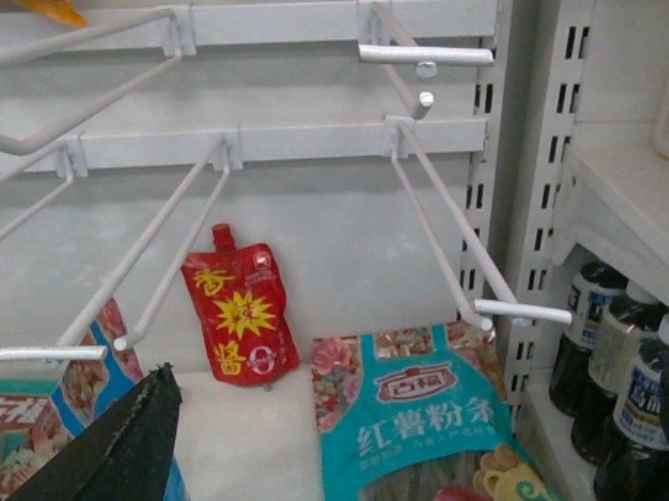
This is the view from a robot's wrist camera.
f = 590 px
The spot at pixel [554, 342] lies at roughly 659 millimetres from the camera.
Measured point to point, the spot at pixel [554, 342] and the spot at pixel [404, 379] are 208 millimetres apart.
Looking through the camera, the spot at pixel [247, 51] is about 478 millimetres away.
The distance between the lens and the spot at pixel [155, 54] is 476 millimetres.
